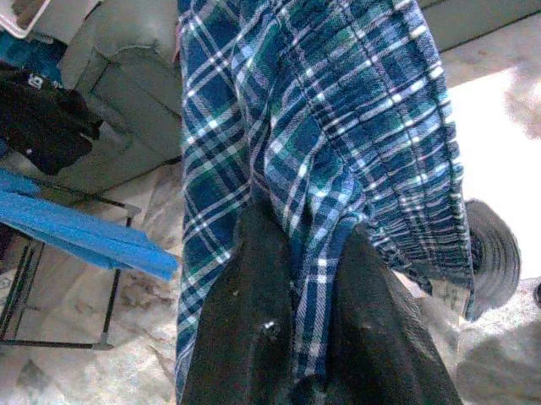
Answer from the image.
Which of the spot at pixel <325, 230> and the spot at pixel <516, 208> is the camera farther from?
Answer: spot at pixel <516, 208>
distance camera the spot at pixel <317, 285>
[centimetres] Roughly is fine.
Answer: 7
Which is nearer to us in this shot, the spot at pixel <321, 266> or the spot at pixel <513, 119>?
Answer: spot at pixel <321, 266>
